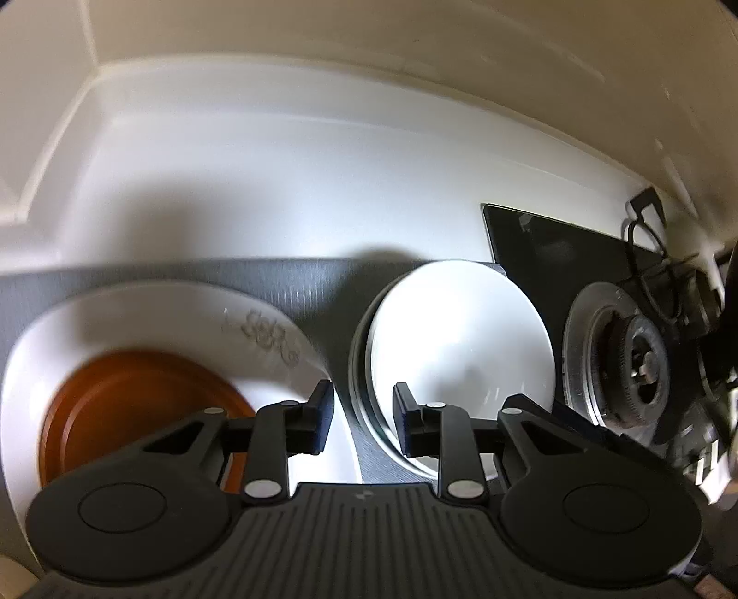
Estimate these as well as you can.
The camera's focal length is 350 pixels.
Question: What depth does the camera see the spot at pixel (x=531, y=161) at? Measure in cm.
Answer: Around 33.3 centimetres.

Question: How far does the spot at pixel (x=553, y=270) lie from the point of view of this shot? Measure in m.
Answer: It's about 0.295 metres away.

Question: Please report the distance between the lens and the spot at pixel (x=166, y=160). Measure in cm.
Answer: Estimated at 21.7 centimetres.

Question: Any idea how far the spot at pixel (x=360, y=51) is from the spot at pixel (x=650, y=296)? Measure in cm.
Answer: About 44.0 centimetres, straight-line.

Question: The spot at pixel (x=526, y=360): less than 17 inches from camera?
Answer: yep

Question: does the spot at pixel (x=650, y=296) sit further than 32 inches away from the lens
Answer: nope

